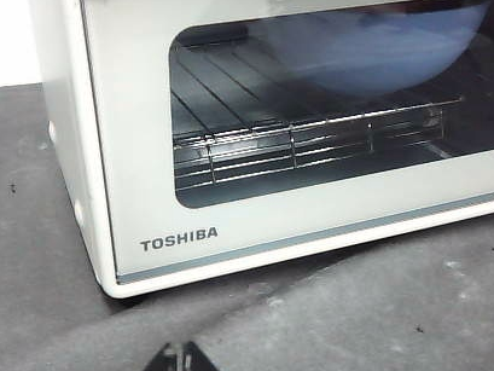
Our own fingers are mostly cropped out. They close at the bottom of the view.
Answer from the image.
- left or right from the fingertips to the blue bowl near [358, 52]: right
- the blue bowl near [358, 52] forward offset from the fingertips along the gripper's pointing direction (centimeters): 22
